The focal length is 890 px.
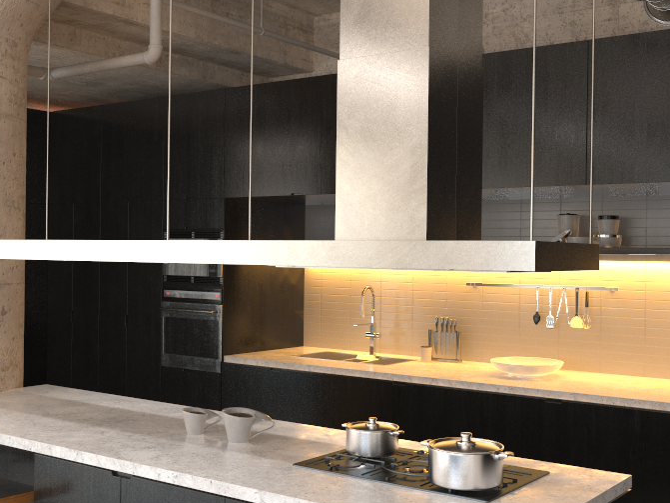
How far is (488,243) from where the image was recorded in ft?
8.89

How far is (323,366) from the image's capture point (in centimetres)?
631

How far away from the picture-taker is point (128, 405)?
460 cm

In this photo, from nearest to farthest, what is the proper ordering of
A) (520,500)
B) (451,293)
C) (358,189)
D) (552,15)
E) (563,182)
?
(520,500), (358,189), (563,182), (552,15), (451,293)

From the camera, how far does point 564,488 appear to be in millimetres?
3019

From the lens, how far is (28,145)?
316 inches

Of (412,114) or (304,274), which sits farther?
(304,274)

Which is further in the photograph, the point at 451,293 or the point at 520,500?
the point at 451,293

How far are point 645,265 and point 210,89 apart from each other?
12.9 feet

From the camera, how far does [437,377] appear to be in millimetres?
5789

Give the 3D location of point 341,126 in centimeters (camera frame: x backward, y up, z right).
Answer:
(-314, 44, 3)

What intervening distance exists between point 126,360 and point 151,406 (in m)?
3.07

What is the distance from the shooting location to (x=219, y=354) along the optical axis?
22.6 ft

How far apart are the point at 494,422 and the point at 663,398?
1023 mm

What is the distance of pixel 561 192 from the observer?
5.75m

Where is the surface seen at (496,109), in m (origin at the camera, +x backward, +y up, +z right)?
(-5.49, 0.88, 1.01)

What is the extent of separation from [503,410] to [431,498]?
8.72 feet

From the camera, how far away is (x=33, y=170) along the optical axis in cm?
806

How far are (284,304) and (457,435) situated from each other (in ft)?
7.63

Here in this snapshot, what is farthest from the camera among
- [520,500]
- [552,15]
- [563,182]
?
[552,15]

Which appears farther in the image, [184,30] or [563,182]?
[184,30]

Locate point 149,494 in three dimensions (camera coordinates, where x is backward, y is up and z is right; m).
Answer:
(-3.29, -0.90, -0.69)

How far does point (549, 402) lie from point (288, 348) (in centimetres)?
280
